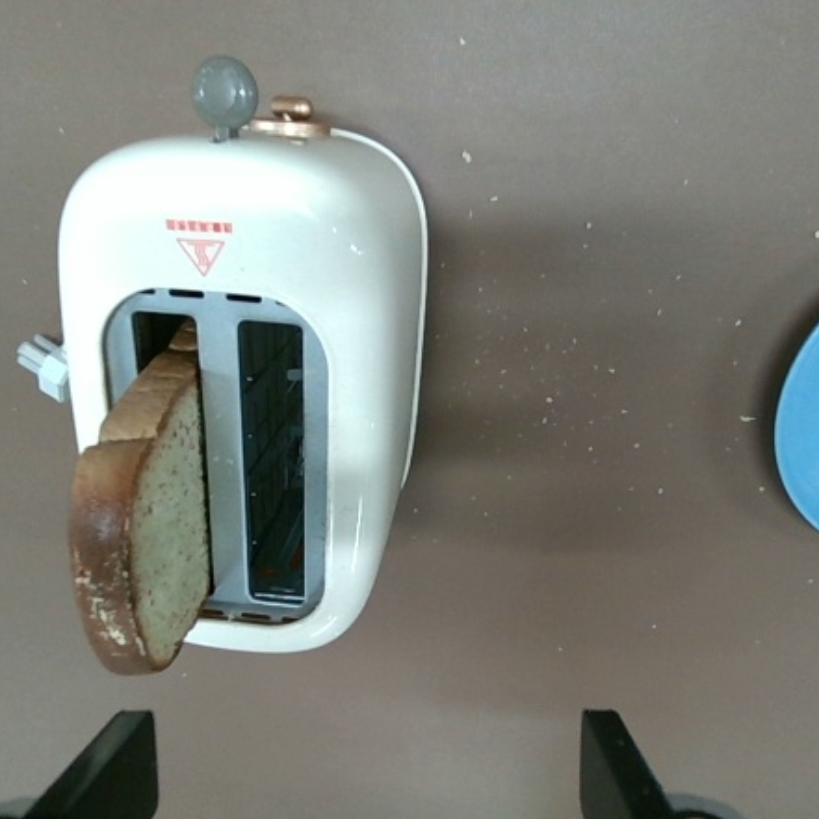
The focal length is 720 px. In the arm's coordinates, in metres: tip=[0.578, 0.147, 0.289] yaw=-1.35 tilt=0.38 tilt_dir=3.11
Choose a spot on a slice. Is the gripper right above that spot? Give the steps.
Slice: pixel (151, 511)
Going straight down, the gripper lands at: (445, 339)
Offset right in the image ~ -0.088 m
Offset up in the image ~ 0.004 m
Image right, in the arm's axes = (cos(yaw), sin(yaw)) = (cos(-1.35), sin(-1.35)) = (0.219, -0.976)
Image up, in the arm's axes = (-sin(yaw), cos(yaw)) = (0.976, 0.219)
Move = offset right * image right + offset up * image up = -0.088 * (0.219, -0.976) + 0.004 * (0.976, 0.219) = (-0.015, 0.087) m
Goal = tip + move = (0.578, 0.147) + (-0.015, 0.087) = (0.563, 0.234) m
Distance to move = sqrt((-0.015)**2 + 0.087**2) = 0.088 m
Lined up (within 0.02 m)? 0.088 >= 0.02, so no
